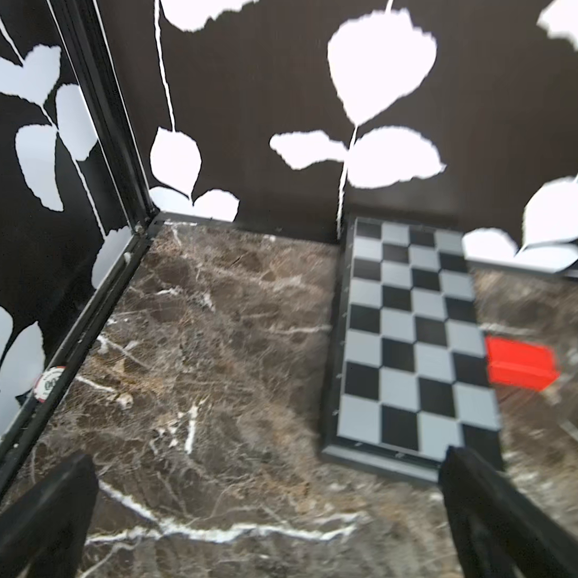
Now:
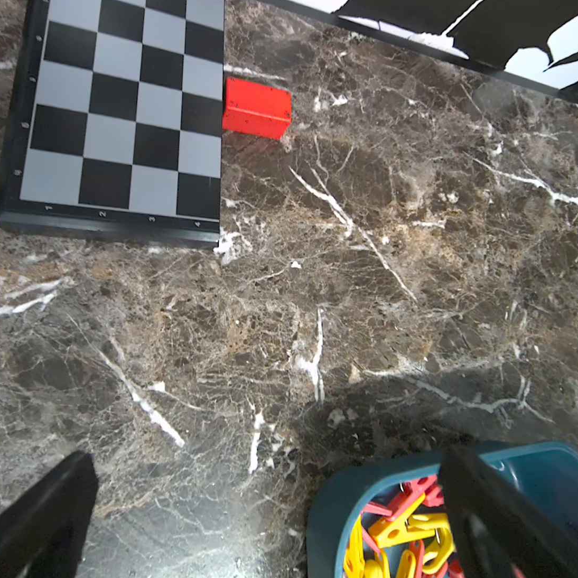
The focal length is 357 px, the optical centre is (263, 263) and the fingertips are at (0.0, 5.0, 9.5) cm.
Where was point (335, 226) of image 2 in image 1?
out of view
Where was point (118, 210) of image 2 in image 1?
[411, 452]
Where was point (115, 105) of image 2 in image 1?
[399, 361]
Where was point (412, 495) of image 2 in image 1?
out of view
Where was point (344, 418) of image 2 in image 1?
out of view
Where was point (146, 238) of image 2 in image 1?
[432, 482]
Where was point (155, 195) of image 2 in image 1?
[440, 441]
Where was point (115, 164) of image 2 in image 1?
[404, 410]
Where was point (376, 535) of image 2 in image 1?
out of view
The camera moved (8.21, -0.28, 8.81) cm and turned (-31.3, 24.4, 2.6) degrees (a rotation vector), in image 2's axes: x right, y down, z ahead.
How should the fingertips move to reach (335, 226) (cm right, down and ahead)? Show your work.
In image 1: out of view, so can't triangulate
Depth by eye ≈ 33.2 cm
Right of the camera ≈ 6.7 cm
Down from the camera ≈ -3.2 cm
From the fingertips = (right, down, depth) - fingertips = (6.7, -3.2, 33.2) - (0.0, 5.0, 9.5) = (6.7, -8.2, 23.7) cm
Would the fingertips close on that exact spot? no
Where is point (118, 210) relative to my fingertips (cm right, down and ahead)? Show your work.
In image 1: (411, 452)
Lens distortion: small
Without the rotation = (411, 452) rotated by (31.3, -24.4, -2.6) degrees = (244, 232)
Parallax in x = 244 - 118 = 126 px
Pixels from centre = 244 - 263 = -19 px
Depth = (focal length * move right - pixels from centre * move ahead) / parallax = (357 * 8.21 - (-19) * 8.81) / 126 = (2930.97 - (-167.39)) / 126 = 3098.36 / 126 = 24.6 cm
Right of the camera ≈ -10.0 cm
Down from the camera ≈ -3.4 cm
From the fingertips = (right, down, depth) - fingertips = (-10.0, -3.4, 24.6) - (0.0, 5.0, 9.5) = (-10.0, -8.4, 15.1) cm
Would the fingertips close on that exact spot? no
